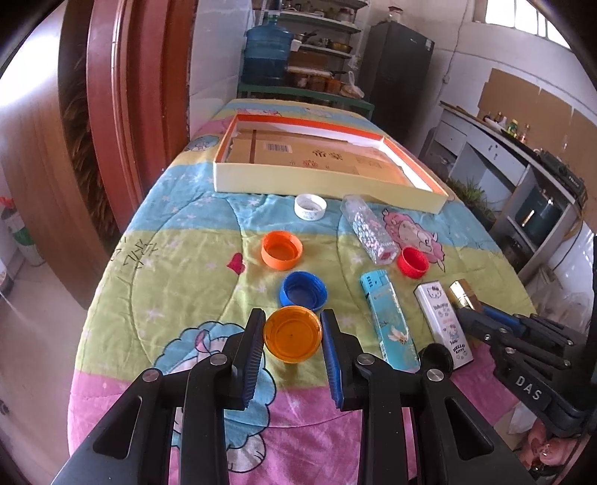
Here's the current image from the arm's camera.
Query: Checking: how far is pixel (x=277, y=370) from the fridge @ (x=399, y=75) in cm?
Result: 260.7 centimeters
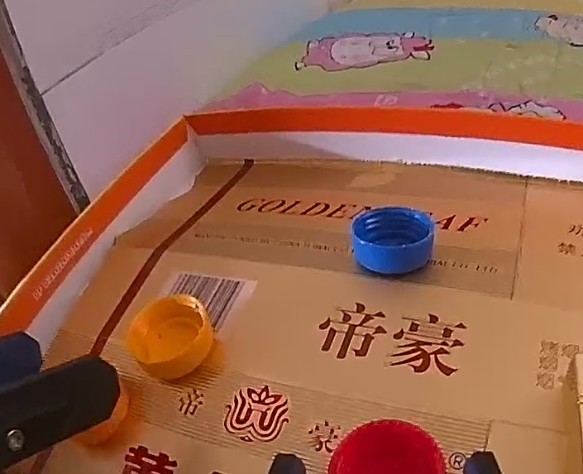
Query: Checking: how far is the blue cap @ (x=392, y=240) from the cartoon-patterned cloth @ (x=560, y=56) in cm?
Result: 27.7 centimeters
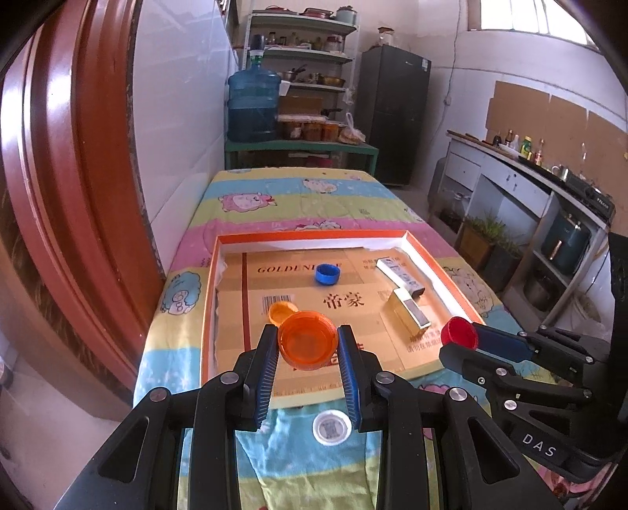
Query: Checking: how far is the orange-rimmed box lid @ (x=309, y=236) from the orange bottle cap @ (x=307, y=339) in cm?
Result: 24.1 centimeters
